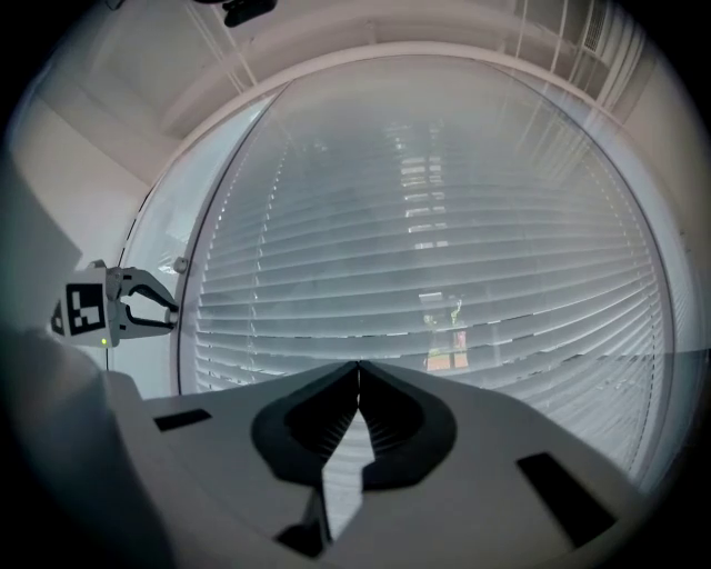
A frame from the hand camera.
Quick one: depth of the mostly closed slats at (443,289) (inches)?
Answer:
The depth is 6.8 in.
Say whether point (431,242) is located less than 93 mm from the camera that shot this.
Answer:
no
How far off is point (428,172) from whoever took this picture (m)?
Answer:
Maybe 0.217 m.
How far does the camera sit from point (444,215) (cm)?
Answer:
Depth: 19.5 cm.
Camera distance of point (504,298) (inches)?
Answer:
6.1 in, roughly.
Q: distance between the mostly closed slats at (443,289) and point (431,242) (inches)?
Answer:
Looks like 2.3 in.
